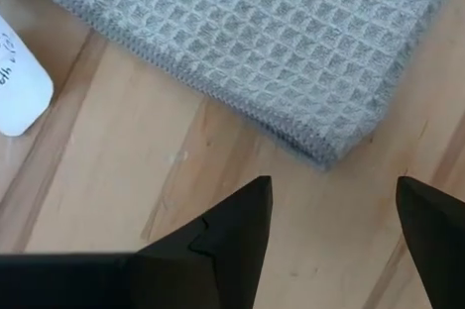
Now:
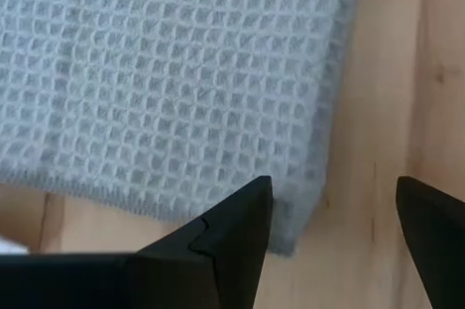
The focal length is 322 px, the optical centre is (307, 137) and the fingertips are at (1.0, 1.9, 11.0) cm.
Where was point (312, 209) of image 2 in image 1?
[363, 136]
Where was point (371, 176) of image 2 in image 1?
[418, 135]
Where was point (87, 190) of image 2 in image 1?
[137, 43]
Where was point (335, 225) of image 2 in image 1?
[370, 166]
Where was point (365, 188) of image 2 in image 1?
[408, 144]
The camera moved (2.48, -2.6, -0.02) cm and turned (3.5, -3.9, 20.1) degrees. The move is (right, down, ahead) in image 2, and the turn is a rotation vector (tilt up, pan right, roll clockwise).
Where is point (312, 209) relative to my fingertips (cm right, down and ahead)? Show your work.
Same point in image 1: (363, 136)
Lens distortion: small
Without the rotation = (363, 136) rotated by (-3.5, 3.9, -20.1) degrees = (385, 132)
Parallax in y = 132 - 209 = -77 px
Pixels from centre = 132 - 137 = -5 px
Depth = (focal length * move down - pixels from centre * move ahead) / parallax = (322 * (-2.6) - (-5) * (-0.02)) / (-77) = (-837.2 - 0.1) / (-77) = -837.3 / (-77) = 10.9 cm
Right of the camera = (x - centre x) * depth / focal length = (312 - 307) * 10.9 / 322 = 0.2 cm
Down from the camera = (y - centre y) * depth / focal length = (209 - 137) * 10.9 / 322 = 2.4 cm
From the fingertips = (right, down, depth) - fingertips = (0.2, 2.4, 10.9) - (1.0, 1.9, 11.0) = (-0.8, 0.5, -0.1) cm
Would closing now pinch that exact spot? yes
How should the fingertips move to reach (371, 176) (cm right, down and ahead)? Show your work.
Same point in image 1: (418, 135)
Lens distortion: small
Without the rotation = (418, 135) rotated by (-3.5, 3.9, -20.1) degrees = (438, 112)
Parallax in x = 438 - 371 = 67 px
Pixels from centre = 438 - 307 = 131 px
Depth = (focal length * move right - pixels from centre * move ahead) / parallax = (322 * 2.48 - 131 * (-0.02)) / 67 = (798.56 - (-2.62)) / 67 = 801.18 / 67 = 12.0 cm
Right of the camera = (x - centre x) * depth / focal length = (371 - 307) * 12.0 / 322 = 2.4 cm
Down from the camera = (y - centre y) * depth / focal length = (176 - 137) * 12.0 / 322 = 1.5 cm
From the fingertips = (right, down, depth) - fingertips = (2.4, 1.5, 12.0) - (1.0, 1.9, 11.0) = (1.4, -0.4, 1.0) cm
Would closing now pinch that exact spot? maybe
